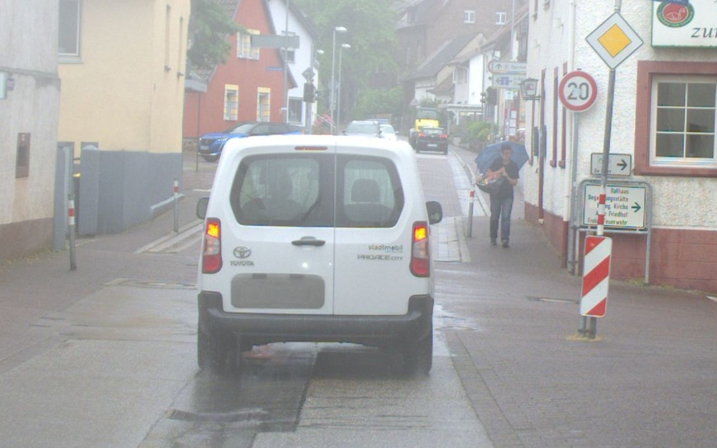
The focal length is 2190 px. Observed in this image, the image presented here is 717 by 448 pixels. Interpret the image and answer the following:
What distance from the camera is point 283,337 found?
51.5ft

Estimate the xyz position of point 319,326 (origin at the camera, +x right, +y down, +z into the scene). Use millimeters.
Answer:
(-278, 724, 15713)

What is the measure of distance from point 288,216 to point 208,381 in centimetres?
133

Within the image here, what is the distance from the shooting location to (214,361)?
15776mm

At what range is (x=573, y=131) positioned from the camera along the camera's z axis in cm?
3658

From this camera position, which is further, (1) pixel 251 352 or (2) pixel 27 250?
(2) pixel 27 250

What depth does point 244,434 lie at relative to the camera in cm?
1575

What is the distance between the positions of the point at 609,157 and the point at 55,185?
7898 millimetres

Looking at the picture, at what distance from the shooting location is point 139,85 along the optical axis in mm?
39713

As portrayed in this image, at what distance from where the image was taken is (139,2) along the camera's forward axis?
39664 millimetres

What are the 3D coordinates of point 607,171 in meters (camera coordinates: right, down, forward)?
(3.56, -0.75, 31.32)

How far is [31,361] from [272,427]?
7.41ft

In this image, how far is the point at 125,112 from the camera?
130ft

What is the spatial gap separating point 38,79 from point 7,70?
1.87 meters

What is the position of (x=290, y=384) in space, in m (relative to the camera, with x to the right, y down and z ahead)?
(-0.49, 1.15, 15.82)

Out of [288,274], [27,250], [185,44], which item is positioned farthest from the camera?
[185,44]

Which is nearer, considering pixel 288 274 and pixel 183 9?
pixel 288 274

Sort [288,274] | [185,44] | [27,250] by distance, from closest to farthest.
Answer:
[288,274] < [27,250] < [185,44]

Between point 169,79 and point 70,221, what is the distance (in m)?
9.50

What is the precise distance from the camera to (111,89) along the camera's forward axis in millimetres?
39737

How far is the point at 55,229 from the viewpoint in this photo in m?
29.8

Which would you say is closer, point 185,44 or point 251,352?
point 251,352

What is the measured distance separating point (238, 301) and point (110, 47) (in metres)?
24.5
